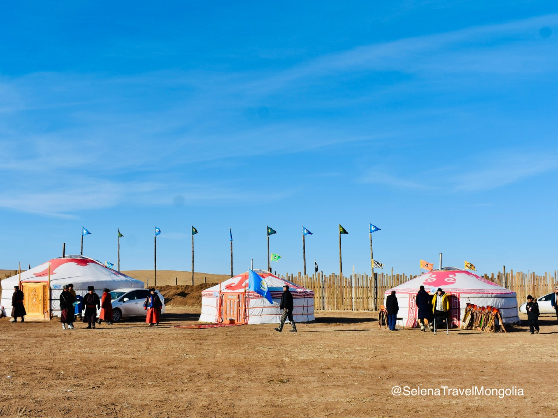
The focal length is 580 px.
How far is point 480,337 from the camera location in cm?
1730

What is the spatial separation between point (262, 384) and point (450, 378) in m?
3.15

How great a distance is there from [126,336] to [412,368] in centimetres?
972

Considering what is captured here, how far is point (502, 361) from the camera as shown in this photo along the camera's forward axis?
11.6 metres

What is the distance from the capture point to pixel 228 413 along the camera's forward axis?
7299mm

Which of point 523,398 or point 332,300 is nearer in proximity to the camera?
point 523,398

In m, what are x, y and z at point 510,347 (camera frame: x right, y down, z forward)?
(5.65, 3.38, 14.26)

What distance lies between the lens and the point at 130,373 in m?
10.4

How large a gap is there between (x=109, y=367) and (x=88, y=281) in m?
15.4

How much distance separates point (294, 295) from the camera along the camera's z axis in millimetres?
23178

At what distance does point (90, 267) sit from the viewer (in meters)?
27.2

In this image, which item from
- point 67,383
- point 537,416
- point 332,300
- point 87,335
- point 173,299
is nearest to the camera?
point 537,416

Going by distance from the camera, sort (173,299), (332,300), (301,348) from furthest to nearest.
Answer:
(173,299)
(332,300)
(301,348)

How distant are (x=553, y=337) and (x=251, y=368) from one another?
10214mm

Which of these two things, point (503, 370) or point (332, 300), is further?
point (332, 300)

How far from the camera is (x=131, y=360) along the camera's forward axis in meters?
12.0

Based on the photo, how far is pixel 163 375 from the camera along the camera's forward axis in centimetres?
1014

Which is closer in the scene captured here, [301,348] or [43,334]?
[301,348]

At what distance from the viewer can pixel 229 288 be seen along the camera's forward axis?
23124 millimetres

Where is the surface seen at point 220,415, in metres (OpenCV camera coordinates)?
(-0.72, 2.57, 7.23)

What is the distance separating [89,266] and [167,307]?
38.7 feet

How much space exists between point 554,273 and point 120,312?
20.9 metres

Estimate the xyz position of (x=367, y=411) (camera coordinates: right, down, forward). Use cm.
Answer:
(111, 256, 735)
